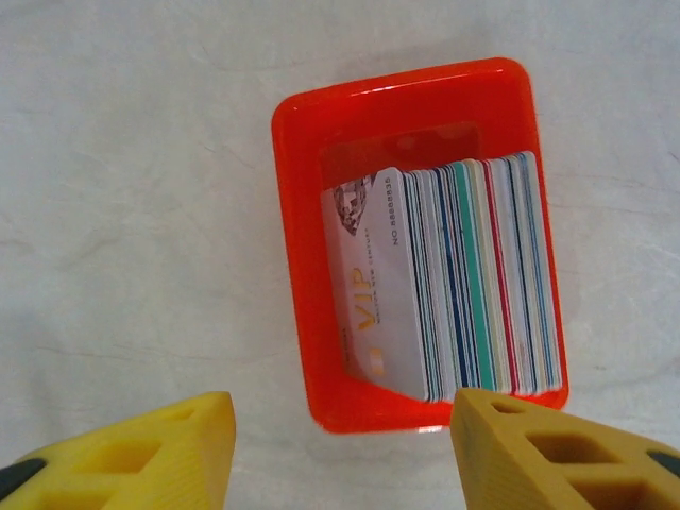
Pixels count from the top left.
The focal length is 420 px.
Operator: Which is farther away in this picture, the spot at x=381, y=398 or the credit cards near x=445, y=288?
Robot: spot at x=381, y=398
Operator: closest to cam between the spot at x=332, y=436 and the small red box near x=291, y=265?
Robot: small red box near x=291, y=265
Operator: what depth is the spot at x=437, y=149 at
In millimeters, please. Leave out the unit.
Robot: 187
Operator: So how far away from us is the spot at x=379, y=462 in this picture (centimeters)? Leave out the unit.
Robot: 20.0
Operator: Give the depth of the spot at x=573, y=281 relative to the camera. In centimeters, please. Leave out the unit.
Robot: 18.4
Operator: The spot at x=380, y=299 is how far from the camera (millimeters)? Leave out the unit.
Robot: 161
